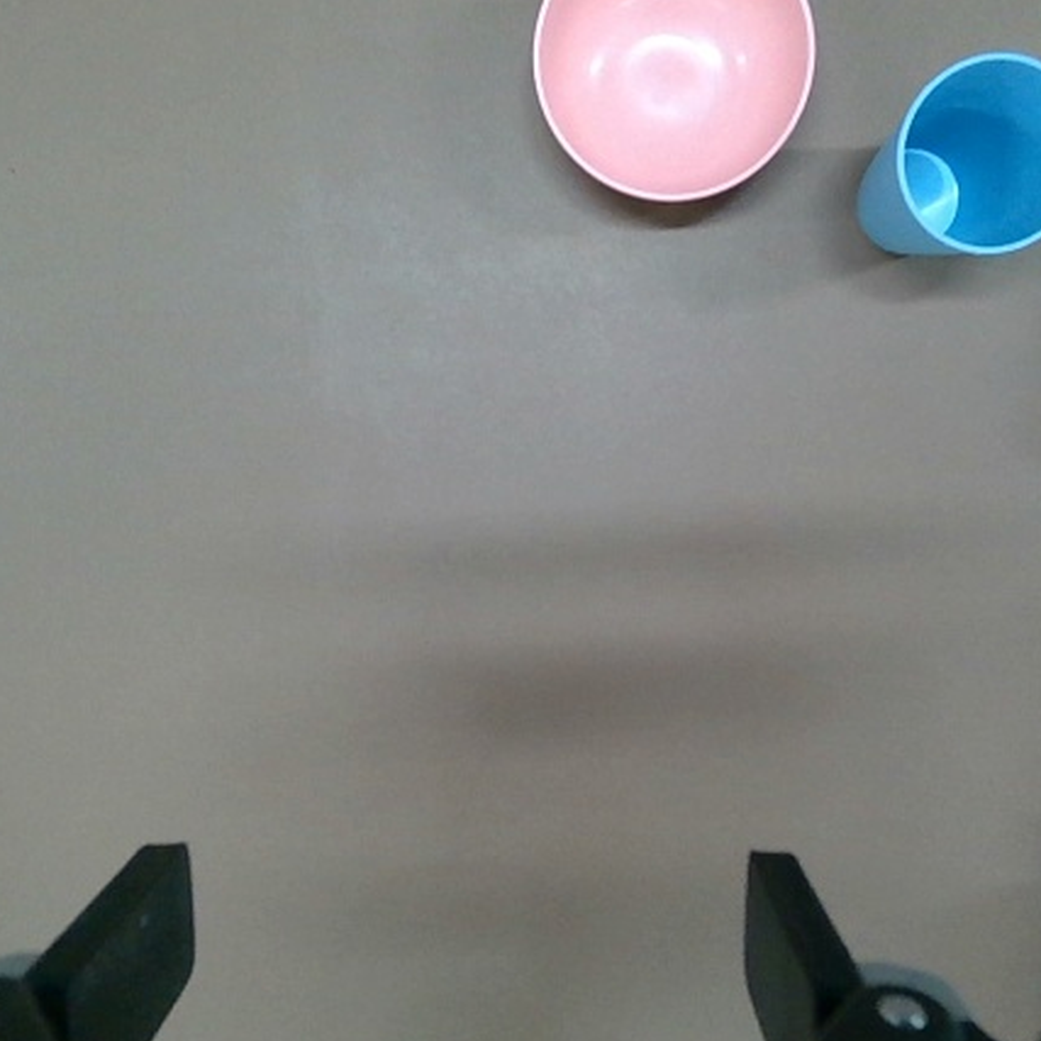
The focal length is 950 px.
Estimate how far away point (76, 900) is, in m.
0.58
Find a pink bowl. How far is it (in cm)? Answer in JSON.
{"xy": [671, 42], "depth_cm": 48.8}
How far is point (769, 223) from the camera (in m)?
0.51
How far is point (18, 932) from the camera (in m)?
0.59
